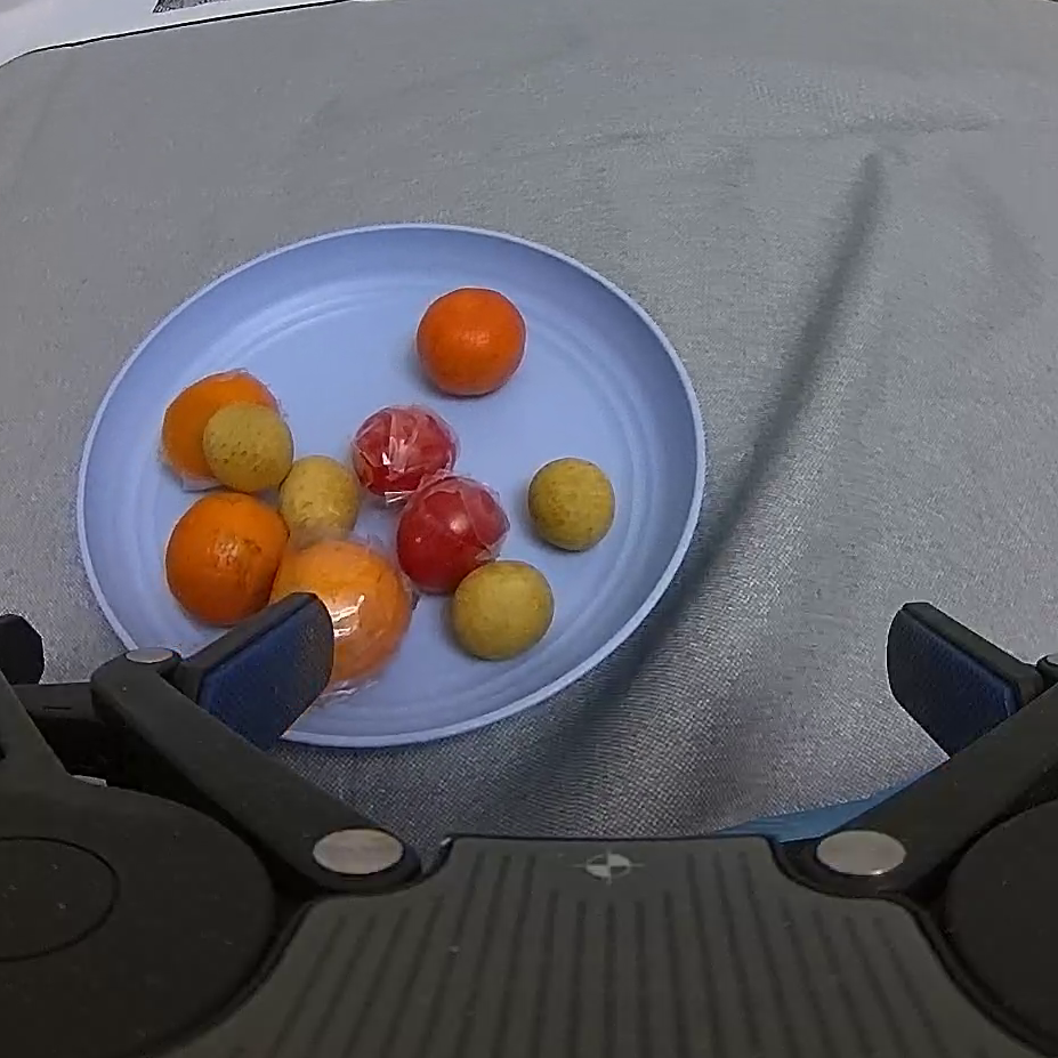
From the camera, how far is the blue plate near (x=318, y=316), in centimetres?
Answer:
Roughly 31.1 centimetres
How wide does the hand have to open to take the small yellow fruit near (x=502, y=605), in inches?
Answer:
Roughly 1.1 inches
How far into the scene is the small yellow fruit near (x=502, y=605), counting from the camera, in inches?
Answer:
Roughly 8.8 inches
